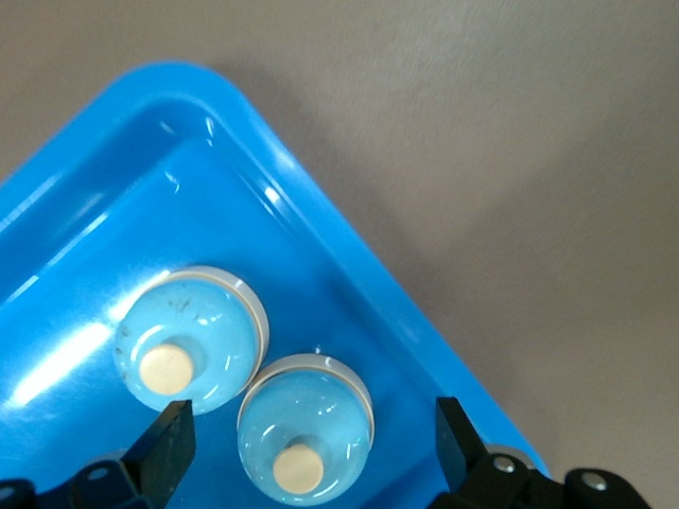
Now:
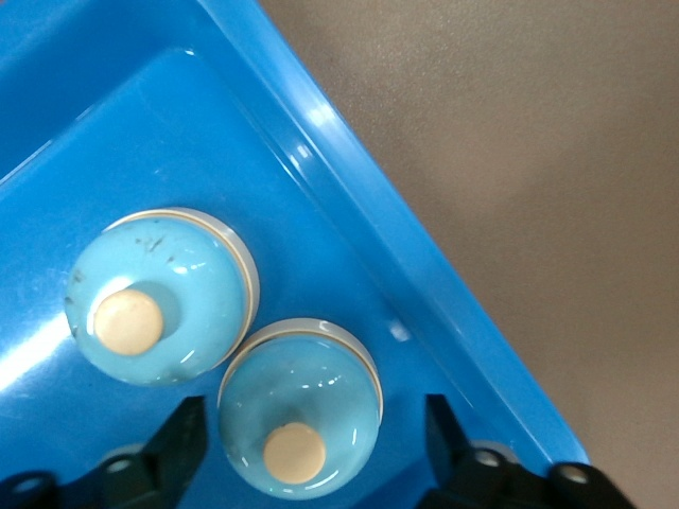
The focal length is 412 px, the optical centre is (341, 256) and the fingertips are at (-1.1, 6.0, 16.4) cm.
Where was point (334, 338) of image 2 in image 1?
[331, 372]
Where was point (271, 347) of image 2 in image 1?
[279, 380]
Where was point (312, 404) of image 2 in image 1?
[312, 429]
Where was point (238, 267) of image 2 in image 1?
[248, 314]
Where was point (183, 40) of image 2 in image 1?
[197, 133]
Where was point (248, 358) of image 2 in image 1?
[261, 390]
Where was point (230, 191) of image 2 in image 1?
[240, 249]
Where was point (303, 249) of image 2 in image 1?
[302, 294]
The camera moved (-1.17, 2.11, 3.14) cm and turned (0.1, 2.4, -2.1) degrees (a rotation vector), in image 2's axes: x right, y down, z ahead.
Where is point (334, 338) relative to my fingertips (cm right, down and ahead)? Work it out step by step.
Match in image 1: (331, 372)
Lens distortion: small
With the camera's turn undone = (331, 372) rotated by (-0.1, -2.4, 2.1) degrees = (309, 372)
Shift in y = 372 - 338 = 34 px
Pixels from centre = 372 - 256 = 116 px
Depth = (focal length * move down - pixels from centre * move ahead) / shift = (412 * 2.11 - 116 * 3.14) / 34 = (869.32 - 364.24) / 34 = 505.08 / 34 = 14.9 cm
Right of the camera = (x - centre x) * depth / focal length = (334 - 341) * 14.9 / 412 = -0.3 cm
Down from the camera = (y - centre y) * depth / focal length = (338 - 256) * 14.9 / 412 = 3.0 cm
From the fingertips = (right, down, depth) - fingertips = (-0.3, 3.0, 14.9) - (-1.1, 6.0, 16.4) = (0.8, -3.0, -1.5) cm
Would closing now pinch that exact spot? no
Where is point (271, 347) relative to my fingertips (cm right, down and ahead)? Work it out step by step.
Match in image 1: (279, 380)
Lens distortion: small
With the camera's turn undone = (279, 380) rotated by (-0.1, -2.4, 2.1) degrees = (257, 379)
Shift in y = 379 - 347 = 32 px
Pixels from centre = 379 - 256 = 123 px
Depth = (focal length * move down - pixels from centre * move ahead) / shift = (412 * 2.11 - 123 * 3.14) / 32 = (869.32 - 386.22) / 32 = 483.1 / 32 = 15.1 cm
Right of the camera = (x - centre x) * depth / focal length = (271 - 341) * 15.1 / 412 = -2.6 cm
Down from the camera = (y - centre y) * depth / focal length = (347 - 256) * 15.1 / 412 = 3.3 cm
From the fingertips = (right, down, depth) - fingertips = (-2.6, 3.3, 15.1) - (-1.1, 6.0, 16.4) = (-1.5, -2.7, -1.3) cm
Would closing now pinch that exact spot? no
